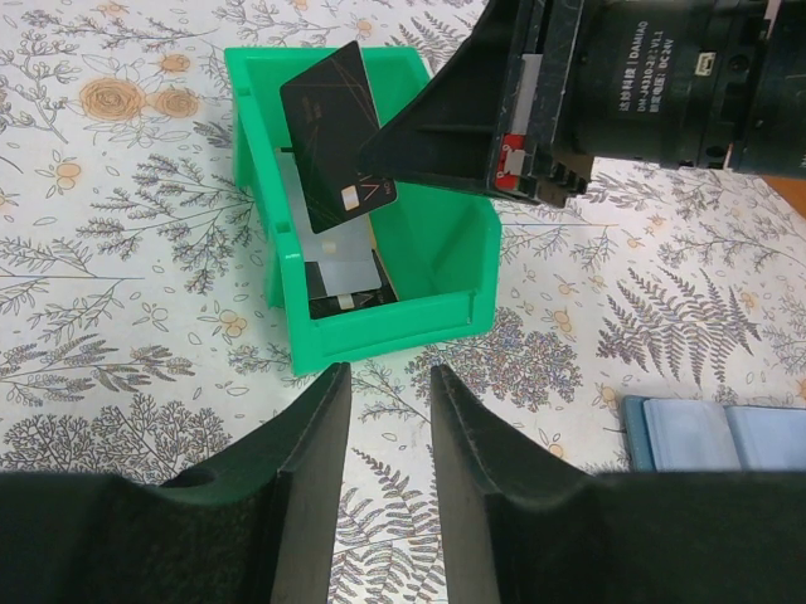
Relative to the gripper's fingertips, what are the x, y and z of the black credit card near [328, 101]? Camera axes x right, y down, z forward; units inches.
-1.4, -4.9, 5.0
